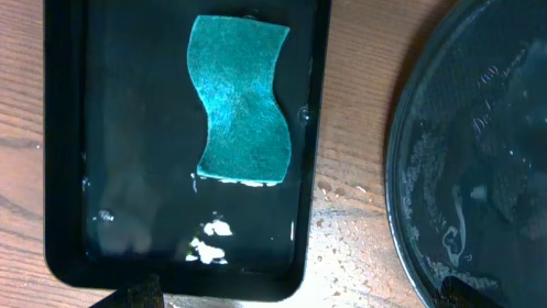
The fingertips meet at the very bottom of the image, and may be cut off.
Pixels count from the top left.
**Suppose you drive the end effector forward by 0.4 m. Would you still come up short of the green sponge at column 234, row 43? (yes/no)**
no

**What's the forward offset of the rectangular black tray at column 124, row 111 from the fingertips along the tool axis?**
about 0.197 m

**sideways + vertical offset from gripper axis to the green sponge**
0.044 m left and 0.041 m up

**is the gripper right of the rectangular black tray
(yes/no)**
yes

